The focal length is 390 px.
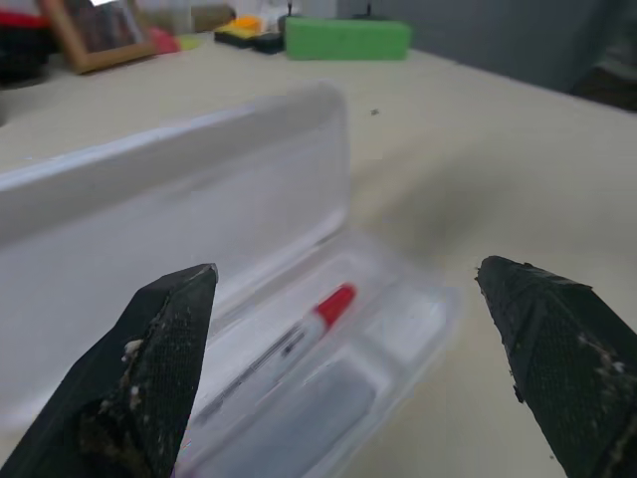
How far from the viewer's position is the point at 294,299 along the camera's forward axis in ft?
0.746

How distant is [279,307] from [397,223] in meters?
0.116

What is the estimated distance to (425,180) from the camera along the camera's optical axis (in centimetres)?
34.3

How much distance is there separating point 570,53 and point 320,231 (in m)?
0.911

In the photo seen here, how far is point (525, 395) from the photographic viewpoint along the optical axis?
0.082 metres

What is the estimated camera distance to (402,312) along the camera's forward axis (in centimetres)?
22.5

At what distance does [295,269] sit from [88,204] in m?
0.131

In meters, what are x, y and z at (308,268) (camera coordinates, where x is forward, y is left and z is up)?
(0.246, 0.006, -0.017)

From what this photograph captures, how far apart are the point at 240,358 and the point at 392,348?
7.9cm

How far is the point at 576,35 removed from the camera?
844mm

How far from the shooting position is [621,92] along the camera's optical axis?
2.652 feet

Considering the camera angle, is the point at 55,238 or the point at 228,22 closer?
the point at 55,238

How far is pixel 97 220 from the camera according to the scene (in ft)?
0.450

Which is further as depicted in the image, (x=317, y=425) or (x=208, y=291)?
(x=317, y=425)

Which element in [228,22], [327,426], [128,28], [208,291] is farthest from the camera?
[228,22]

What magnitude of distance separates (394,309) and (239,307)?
0.290 ft

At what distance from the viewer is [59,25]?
0.457 m

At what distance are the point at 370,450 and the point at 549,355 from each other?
0.117 m

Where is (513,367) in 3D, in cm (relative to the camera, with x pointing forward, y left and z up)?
(8.7, -4.3, -2.8)

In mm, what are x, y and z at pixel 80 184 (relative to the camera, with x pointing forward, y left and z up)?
(127, 78, 18)

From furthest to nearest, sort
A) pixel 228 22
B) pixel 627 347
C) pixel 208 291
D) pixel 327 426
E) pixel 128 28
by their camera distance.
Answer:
pixel 228 22 → pixel 128 28 → pixel 327 426 → pixel 208 291 → pixel 627 347

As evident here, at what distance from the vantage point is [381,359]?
0.200 metres

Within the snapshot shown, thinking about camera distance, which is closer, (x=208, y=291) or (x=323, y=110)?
(x=208, y=291)
